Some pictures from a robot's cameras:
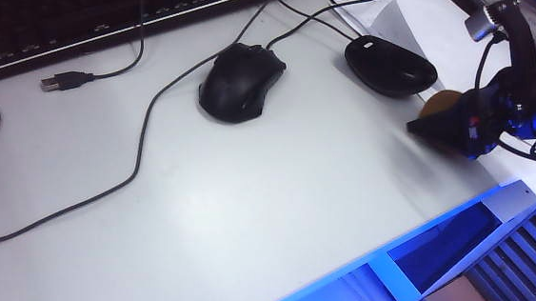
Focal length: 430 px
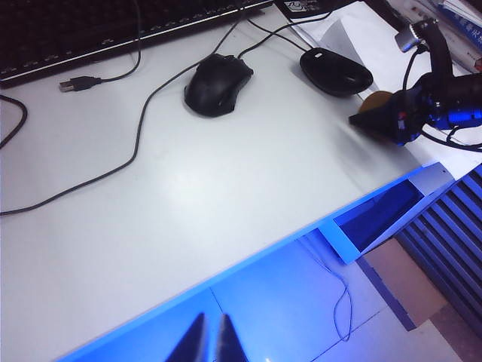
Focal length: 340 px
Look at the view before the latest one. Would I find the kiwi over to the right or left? right
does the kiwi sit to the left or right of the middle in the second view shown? right
